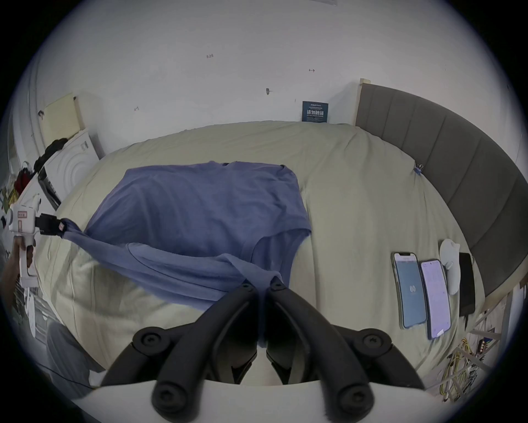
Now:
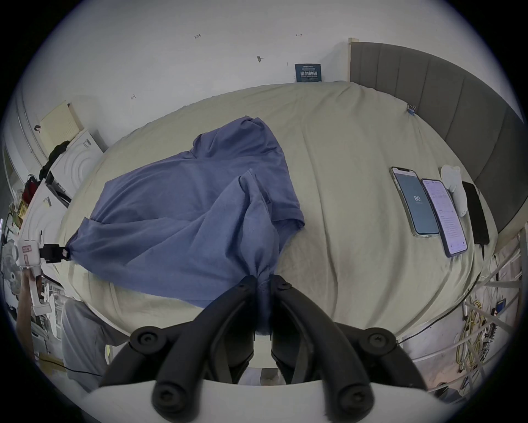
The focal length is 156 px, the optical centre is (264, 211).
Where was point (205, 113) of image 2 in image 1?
[204, 147]
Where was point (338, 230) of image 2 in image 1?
hidden
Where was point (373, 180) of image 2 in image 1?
[372, 272]
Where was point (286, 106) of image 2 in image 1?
[291, 158]
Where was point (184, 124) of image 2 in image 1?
[181, 158]
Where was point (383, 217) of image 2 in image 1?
[375, 315]
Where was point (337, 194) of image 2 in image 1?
[335, 291]
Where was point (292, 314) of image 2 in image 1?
on the gripper
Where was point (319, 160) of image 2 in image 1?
[321, 246]
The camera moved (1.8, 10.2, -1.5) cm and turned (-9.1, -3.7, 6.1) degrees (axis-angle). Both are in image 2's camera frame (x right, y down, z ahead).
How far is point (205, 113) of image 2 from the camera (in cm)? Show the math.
Match in image 1: (204, 147)
Lens distortion: too large to triangulate
Depth by eye ≈ 55.4 cm
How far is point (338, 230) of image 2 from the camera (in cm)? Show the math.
Match in image 1: hidden, so can't triangulate
Depth by eye ≈ 19.1 cm
